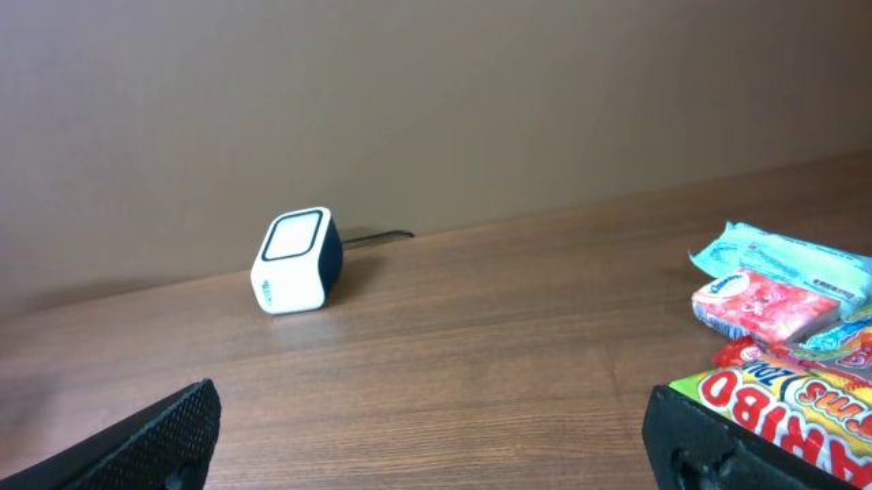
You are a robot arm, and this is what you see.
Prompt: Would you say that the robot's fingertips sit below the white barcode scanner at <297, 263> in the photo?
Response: yes

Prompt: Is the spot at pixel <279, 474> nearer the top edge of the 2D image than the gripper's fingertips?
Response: no

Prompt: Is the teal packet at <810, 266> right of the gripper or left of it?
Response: right

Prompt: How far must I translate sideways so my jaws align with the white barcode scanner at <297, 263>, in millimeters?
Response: left: 159 mm

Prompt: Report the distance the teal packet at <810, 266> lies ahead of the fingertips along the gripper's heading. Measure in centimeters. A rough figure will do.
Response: 23 cm

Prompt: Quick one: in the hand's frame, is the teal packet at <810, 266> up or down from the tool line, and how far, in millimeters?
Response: down: 87 mm

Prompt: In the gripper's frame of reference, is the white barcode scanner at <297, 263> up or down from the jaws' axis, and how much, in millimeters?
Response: down: 163 mm

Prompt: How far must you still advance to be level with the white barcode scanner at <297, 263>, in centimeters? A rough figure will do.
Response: 38 cm

